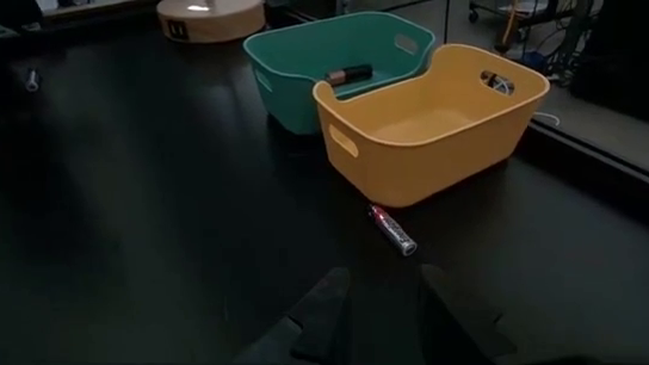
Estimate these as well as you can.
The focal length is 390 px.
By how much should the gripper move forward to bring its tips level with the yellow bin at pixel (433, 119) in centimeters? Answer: 25.8
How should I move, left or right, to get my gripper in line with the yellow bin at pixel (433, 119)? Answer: right
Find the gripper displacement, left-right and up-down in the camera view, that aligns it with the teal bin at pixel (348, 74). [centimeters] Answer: left 0.1, up 5.2
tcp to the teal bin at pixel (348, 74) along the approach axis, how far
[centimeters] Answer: 33.2
